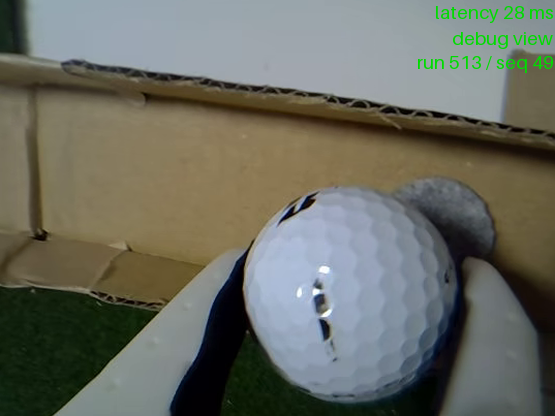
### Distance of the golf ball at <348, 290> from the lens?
3.1 inches

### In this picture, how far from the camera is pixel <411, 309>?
3.2 inches

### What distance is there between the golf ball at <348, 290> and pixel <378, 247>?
0.5 inches

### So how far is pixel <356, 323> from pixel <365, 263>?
0.5 inches

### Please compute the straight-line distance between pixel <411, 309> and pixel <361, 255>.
0.6 inches

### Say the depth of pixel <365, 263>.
3.2 inches

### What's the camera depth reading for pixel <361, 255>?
3.2 inches

